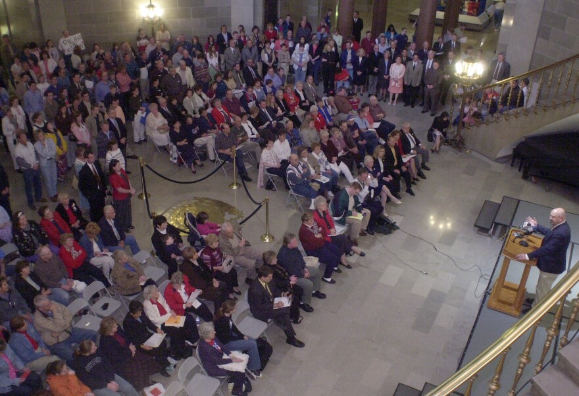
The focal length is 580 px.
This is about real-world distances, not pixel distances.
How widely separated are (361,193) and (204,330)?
4.32 m

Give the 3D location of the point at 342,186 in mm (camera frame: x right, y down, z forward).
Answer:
(1039, -226, 11367)

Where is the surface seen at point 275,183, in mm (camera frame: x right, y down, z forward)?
(-277, -277, 11336)

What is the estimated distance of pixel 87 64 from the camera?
13641mm

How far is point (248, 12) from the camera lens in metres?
17.8

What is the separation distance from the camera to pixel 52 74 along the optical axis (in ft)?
43.1

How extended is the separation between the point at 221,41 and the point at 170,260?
32.8 ft

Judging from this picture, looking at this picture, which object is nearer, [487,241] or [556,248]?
[556,248]

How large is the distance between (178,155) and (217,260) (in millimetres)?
4107

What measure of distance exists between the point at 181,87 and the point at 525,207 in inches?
315

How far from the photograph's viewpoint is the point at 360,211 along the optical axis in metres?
9.68

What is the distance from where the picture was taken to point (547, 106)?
11.5 m

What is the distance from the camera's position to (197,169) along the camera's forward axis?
11812 mm

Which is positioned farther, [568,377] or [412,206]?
[412,206]

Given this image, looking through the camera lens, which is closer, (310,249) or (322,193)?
(310,249)

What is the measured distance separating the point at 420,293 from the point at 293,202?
10.2 feet

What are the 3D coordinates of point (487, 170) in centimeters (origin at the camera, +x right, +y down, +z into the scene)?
(417, -59, 1219)

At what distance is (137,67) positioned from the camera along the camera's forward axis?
1436 cm

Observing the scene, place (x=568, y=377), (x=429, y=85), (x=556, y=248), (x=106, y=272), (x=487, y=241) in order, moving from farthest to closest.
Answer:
(x=429, y=85) → (x=487, y=241) → (x=106, y=272) → (x=556, y=248) → (x=568, y=377)

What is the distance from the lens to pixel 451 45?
15617 millimetres

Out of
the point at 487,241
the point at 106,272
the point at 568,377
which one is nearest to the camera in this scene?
the point at 568,377

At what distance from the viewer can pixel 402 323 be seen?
808 cm

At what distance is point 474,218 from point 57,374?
744 centimetres
